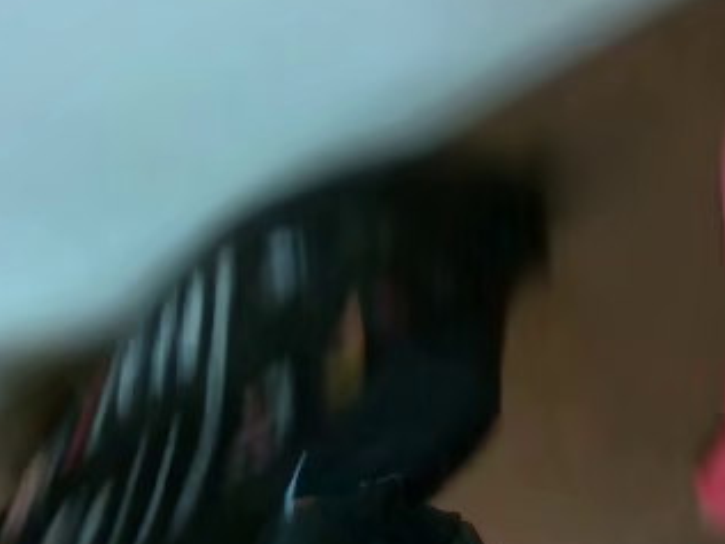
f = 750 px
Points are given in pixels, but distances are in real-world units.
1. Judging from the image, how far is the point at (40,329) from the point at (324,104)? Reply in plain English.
The real-world distance between the point at (40,329) and the point at (324,104) is approximately 0.350m.
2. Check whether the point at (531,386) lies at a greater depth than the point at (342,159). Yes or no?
No
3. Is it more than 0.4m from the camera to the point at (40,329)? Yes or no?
Yes
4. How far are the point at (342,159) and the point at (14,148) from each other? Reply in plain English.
The point at (342,159) and the point at (14,148) sit about 0.235m from each other.
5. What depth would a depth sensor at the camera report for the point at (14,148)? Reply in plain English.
From where the picture was taken, the point at (14,148) is about 0.496m away.
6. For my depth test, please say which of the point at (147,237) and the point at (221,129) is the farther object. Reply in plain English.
Seen from the camera, of the point at (147,237) and the point at (221,129) the further one is the point at (147,237).
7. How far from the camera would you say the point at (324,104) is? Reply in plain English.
The distance from the camera to the point at (324,104) is 0.544m.
